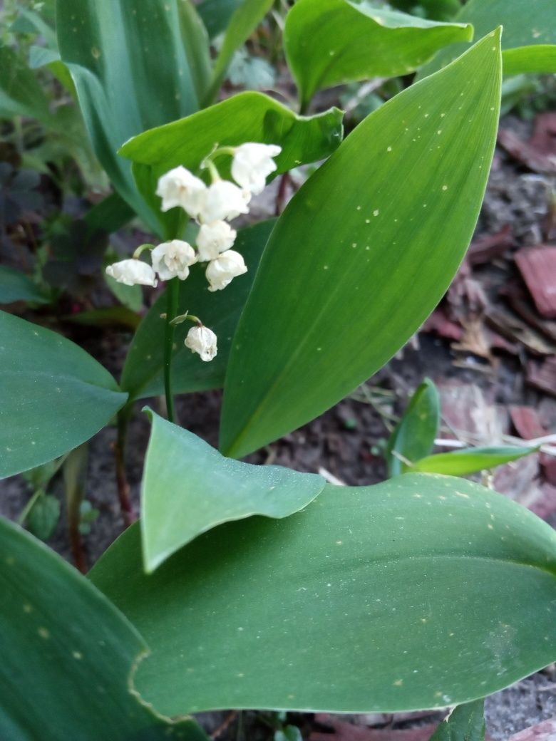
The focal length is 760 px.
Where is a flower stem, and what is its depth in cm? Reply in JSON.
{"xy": [170, 343], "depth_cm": 23.5}
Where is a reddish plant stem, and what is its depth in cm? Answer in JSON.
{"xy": [122, 469], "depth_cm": 30.4}
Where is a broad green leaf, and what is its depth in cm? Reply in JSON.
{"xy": [365, 251], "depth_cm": 23.9}
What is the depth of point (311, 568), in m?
0.20
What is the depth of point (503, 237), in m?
0.43
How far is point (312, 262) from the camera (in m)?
0.24
